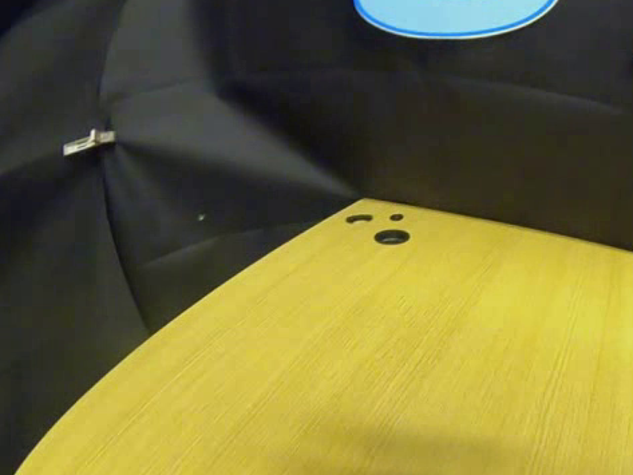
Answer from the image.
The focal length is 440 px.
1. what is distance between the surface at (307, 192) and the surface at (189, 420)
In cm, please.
52.7
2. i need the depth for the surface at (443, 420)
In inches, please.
12.0
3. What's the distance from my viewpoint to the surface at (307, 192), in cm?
79.6
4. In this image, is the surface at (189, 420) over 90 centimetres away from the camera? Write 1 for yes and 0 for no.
0
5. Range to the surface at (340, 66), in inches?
24.7
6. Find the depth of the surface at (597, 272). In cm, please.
50.1
